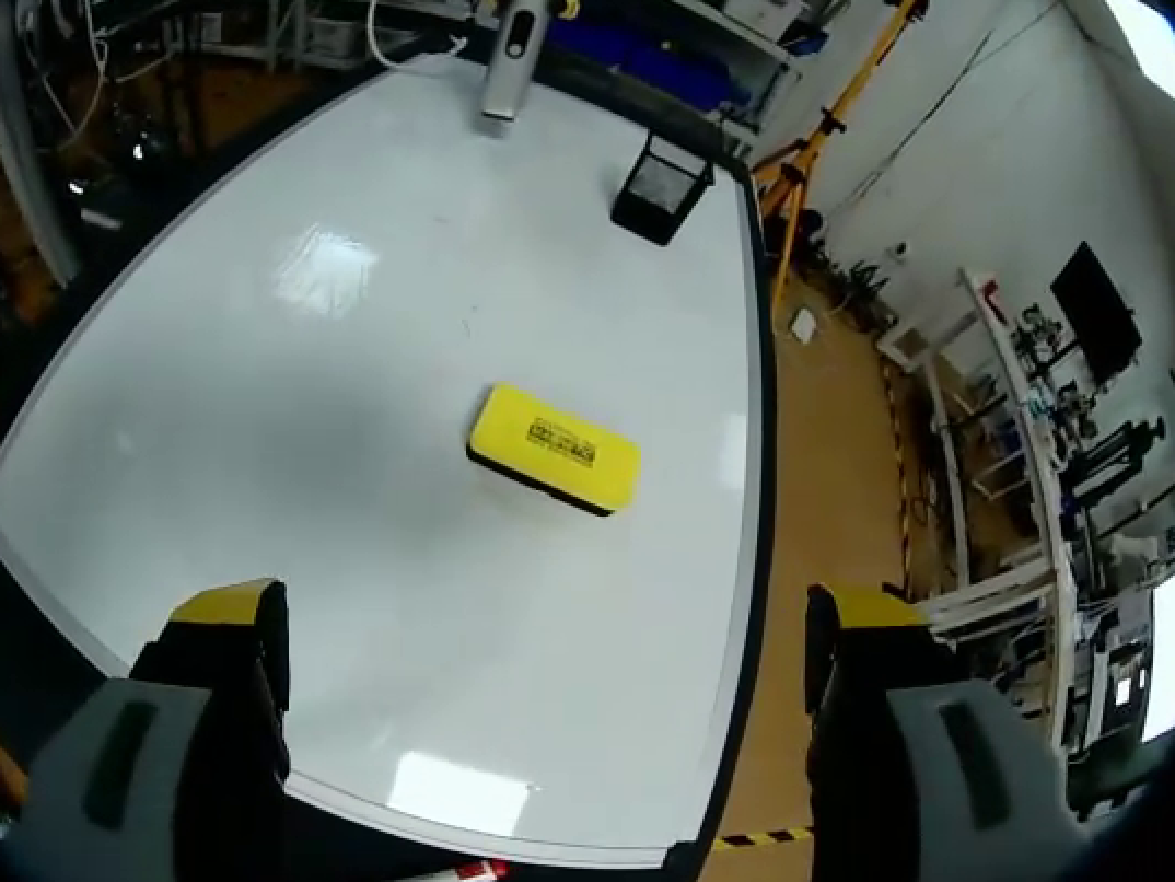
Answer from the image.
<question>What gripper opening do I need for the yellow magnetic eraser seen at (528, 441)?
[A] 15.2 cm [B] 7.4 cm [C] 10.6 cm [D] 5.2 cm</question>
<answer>D</answer>
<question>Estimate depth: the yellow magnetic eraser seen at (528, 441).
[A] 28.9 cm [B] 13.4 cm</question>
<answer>A</answer>
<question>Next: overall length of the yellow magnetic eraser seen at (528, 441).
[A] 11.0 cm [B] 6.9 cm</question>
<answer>A</answer>
